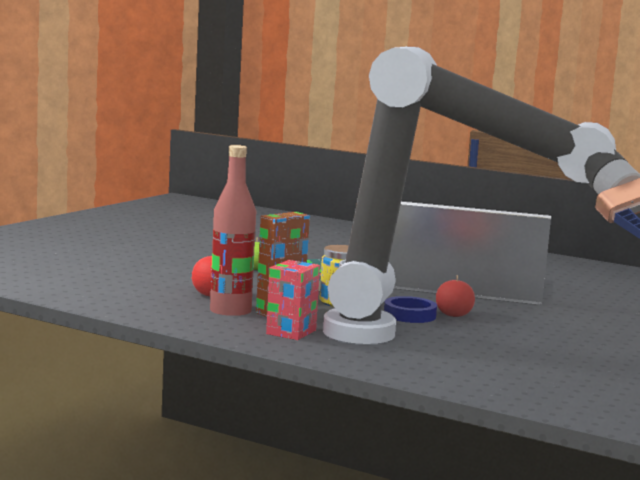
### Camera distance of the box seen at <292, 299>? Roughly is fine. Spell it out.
One hundred eighty-eight centimetres

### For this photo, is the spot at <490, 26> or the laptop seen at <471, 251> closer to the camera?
The laptop seen at <471, 251>

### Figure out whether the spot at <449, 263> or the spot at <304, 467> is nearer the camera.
The spot at <449, 263>

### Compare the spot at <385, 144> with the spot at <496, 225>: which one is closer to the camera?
The spot at <385, 144>

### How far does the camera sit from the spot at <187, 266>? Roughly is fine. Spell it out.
Two hundred thirty-six centimetres

